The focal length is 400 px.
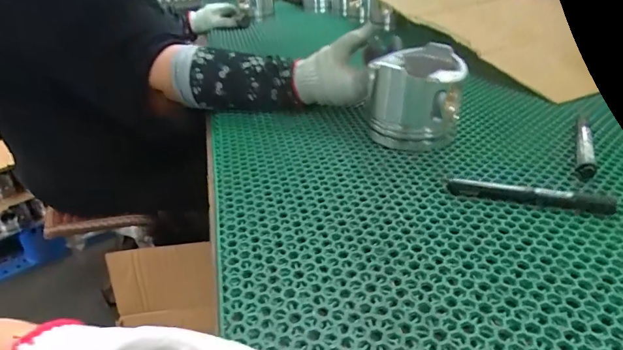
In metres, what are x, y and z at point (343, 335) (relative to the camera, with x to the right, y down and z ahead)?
(0.022, 0.111, 0.279)

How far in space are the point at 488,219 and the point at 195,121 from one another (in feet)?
1.457

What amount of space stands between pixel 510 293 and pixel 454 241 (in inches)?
2.45

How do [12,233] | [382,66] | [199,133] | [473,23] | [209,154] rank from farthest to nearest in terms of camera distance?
[12,233]
[473,23]
[199,133]
[209,154]
[382,66]

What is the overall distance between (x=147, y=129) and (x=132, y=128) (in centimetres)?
2.3

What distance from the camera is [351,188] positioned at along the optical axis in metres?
0.424

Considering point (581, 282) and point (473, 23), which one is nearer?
point (581, 282)

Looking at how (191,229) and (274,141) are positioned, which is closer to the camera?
(274,141)

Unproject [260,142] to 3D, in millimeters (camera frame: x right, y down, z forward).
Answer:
(-66, -42, 516)

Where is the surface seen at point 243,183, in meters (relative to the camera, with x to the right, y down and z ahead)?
(-0.075, 0.009, 0.445)

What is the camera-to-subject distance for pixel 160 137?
2.264 ft

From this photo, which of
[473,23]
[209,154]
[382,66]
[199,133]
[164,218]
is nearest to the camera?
[382,66]

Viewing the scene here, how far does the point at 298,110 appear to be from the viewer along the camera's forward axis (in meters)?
0.572

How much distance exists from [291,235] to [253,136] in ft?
0.649

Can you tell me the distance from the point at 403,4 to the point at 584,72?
35.2 centimetres

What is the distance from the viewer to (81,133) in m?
0.727

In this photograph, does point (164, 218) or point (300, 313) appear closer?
point (300, 313)

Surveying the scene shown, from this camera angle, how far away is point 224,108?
576 millimetres

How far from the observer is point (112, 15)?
39.8 centimetres

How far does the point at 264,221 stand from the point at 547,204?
0.265 meters

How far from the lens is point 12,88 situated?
687 millimetres

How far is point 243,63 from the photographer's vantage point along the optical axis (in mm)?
521

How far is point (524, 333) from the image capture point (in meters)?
0.270
